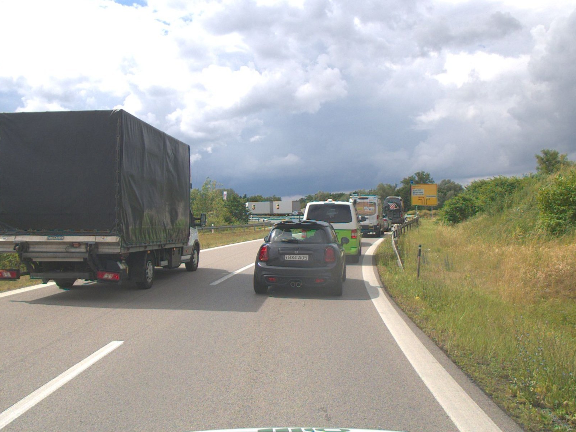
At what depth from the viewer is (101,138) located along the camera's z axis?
382 inches

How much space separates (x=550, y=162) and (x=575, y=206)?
55.5 m

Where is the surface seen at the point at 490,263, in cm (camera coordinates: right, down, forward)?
(552, 124, 1601)

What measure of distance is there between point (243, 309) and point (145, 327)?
78.1 inches

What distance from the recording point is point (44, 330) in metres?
7.72

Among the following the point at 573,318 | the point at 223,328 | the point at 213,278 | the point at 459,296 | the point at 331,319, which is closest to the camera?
the point at 223,328

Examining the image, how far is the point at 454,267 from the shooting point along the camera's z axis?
1732cm

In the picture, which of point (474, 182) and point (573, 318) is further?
point (474, 182)

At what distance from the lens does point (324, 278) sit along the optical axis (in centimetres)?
1088

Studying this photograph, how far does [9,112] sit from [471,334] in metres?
8.07

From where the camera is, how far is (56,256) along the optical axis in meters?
9.66

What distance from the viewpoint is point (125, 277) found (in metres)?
11.3

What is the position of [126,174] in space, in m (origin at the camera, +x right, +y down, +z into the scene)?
(-2.89, -0.71, 10.36)

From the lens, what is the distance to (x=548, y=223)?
2301cm

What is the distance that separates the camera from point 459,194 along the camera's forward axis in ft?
224

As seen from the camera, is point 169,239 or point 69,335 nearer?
point 69,335

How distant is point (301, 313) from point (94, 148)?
14.1 feet

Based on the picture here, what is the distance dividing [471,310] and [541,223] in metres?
17.2

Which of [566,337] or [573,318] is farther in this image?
[573,318]

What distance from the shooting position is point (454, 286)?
12.4 metres

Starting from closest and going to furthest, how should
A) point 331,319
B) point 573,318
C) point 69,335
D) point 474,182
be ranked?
point 69,335 → point 331,319 → point 573,318 → point 474,182

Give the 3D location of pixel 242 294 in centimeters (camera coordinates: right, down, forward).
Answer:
(-90, 145, 1130)

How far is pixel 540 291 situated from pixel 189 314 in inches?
294
